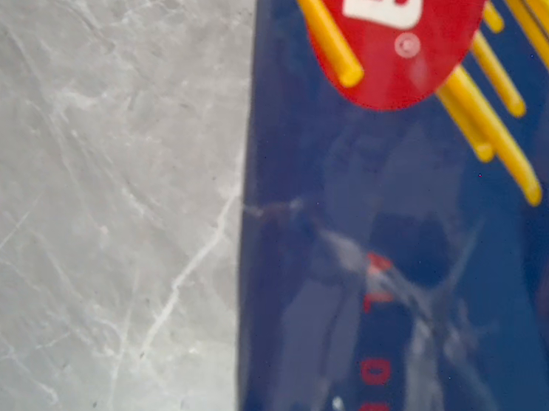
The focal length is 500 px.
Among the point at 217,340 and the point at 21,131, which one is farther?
the point at 21,131

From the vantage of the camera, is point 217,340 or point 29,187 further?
point 29,187

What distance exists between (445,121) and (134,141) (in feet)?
0.376

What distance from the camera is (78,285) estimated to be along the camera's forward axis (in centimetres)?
16.9

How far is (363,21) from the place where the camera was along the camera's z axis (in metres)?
0.074

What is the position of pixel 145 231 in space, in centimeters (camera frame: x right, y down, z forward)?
(-3.3, 0.6, 16.2)

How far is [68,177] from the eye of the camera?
0.172 metres

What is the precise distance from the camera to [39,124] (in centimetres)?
17.6

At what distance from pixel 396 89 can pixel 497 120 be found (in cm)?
1.6

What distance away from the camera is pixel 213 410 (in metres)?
0.153

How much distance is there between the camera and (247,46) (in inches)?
5.97

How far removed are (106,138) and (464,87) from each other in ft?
0.405

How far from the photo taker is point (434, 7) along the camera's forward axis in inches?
2.85

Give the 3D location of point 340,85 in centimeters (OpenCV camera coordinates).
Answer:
(1.0, -1.7, 7.4)

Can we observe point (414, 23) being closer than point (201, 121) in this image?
Yes

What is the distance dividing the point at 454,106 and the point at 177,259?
0.106 meters

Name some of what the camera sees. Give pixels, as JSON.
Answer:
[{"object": "pack", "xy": [418, 160]}]

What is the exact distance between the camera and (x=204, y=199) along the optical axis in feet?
0.511
